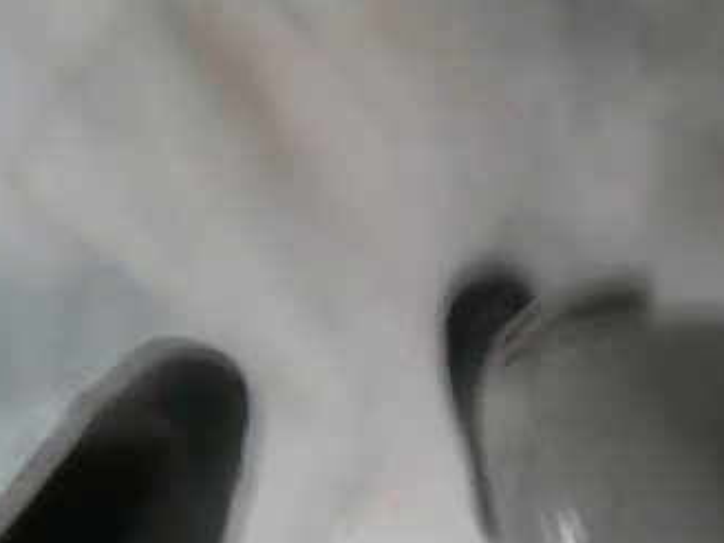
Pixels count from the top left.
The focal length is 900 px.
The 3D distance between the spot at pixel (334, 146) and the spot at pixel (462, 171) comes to 0.080 m.
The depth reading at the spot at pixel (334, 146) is 0.563 m.
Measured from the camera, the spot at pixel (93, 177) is 0.586 m away.
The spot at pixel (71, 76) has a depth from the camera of 0.580 m.
